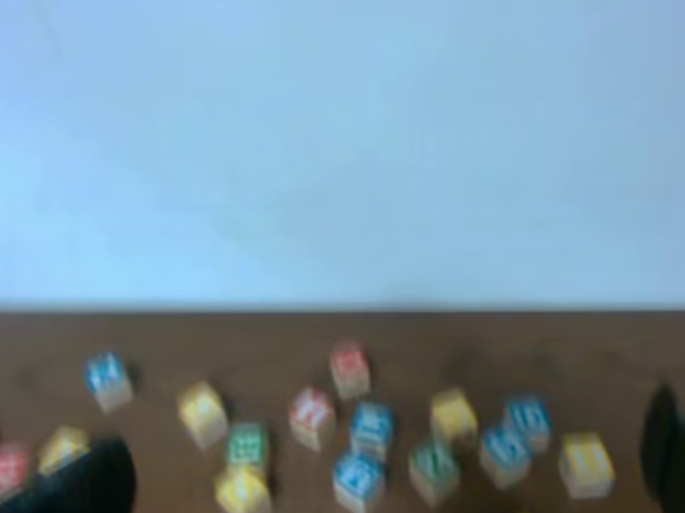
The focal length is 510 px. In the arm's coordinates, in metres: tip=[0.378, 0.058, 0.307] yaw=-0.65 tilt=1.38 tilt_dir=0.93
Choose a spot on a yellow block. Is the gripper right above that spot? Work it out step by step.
Yellow block: at (453, 416)
Where the gripper would land: below the picture
Offset right in the picture ≈ 0.059 m
Offset up in the picture ≈ 0.236 m
Picture right, in the arm's axes = (cos(yaw), sin(yaw)) = (cos(-0.65), sin(-0.65)) = (0.796, -0.605)
Picture up, in the arm's axes = (-sin(yaw), cos(yaw)) = (0.605, 0.796)
Move = offset right * picture right + offset up * picture up = 0.059 * (0.796, -0.605) + 0.236 * (0.605, 0.796) = (0.190, 0.152) m
Target = tip + move = (0.378, 0.058) + (0.190, 0.152) = (0.568, 0.210) m
Distance to move = sqrt(0.190^2 + 0.152^2) = 0.243 m
Lined up (within 0.02 m)? 0.243 >= 0.02, so no
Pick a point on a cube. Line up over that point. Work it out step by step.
Cube: at (587, 465)
Where the gripper would land: below the picture
Offset right in the picture ≈ 0.160 m
Offset up in the picture ≈ 0.188 m
Picture right, in the arm's axes = (cos(yaw), sin(yaw)) = (cos(-0.65), sin(-0.65)) = (0.796, -0.605)
Picture up, in the arm's axes = (-sin(yaw), cos(yaw)) = (0.605, 0.796)
Move = offset right * picture right + offset up * picture up = 0.160 * (0.796, -0.605) + 0.188 * (0.605, 0.796) = (0.241, 0.053) m
Target = tip + move = (0.378, 0.058) + (0.241, 0.053) = (0.619, 0.111) m
Distance to move = sqrt(0.241^2 + 0.053^2) = 0.247 m
Lined up before moving (within 0.02 m)? 0.247 >= 0.02, so no
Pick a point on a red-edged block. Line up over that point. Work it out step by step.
Red-edged block: at (8, 468)
Where the gripper would land: below the picture
Offset right in the picture ≈ -0.305 m
Offset up in the picture ≈ 0.184 m
Picture right, in the arm's axes = (cos(yaw), sin(yaw)) = (cos(-0.65), sin(-0.65)) = (0.796, -0.605)
Picture up, in the arm's axes = (-sin(yaw), cos(yaw)) = (0.605, 0.796)
Move = offset right * picture right + offset up * picture up = -0.305 * (0.796, -0.605) + 0.184 * (0.605, 0.796) = (-0.131, 0.331) m
Target = tip + move = (0.378, 0.058) + (-0.131, 0.331) = (0.247, 0.389) m
Distance to move = sqrt((-0.131)^2 + 0.331^2) = 0.356 m
Lined up before moving (within 0.02 m)? 0.356 >= 0.02, so no
